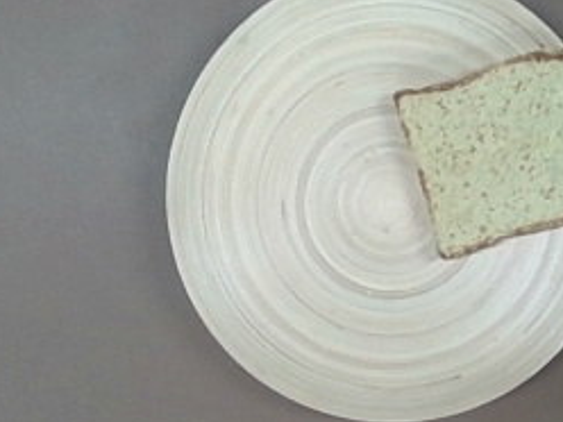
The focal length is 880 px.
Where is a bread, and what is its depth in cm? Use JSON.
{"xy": [527, 144], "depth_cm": 56.4}
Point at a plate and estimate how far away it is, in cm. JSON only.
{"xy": [314, 275], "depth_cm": 62.1}
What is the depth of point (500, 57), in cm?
57.1
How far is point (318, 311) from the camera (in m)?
0.622
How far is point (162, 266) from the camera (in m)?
0.639
